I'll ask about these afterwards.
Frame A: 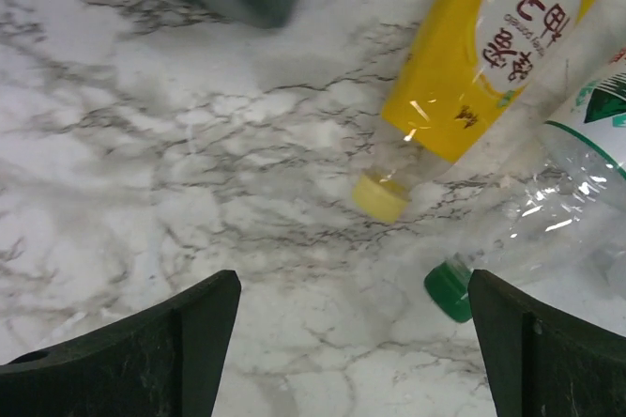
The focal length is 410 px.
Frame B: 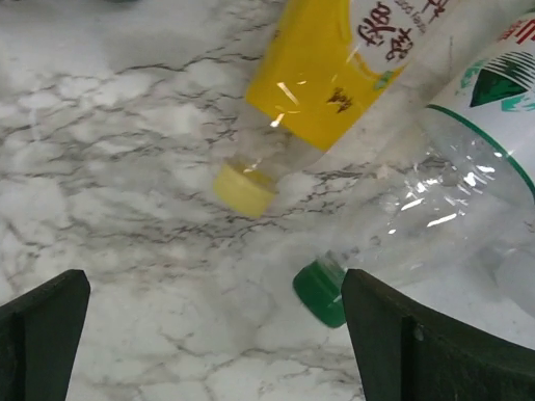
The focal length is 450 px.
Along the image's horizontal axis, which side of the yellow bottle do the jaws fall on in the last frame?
Left
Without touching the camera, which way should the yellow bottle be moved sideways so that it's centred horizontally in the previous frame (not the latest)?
Left
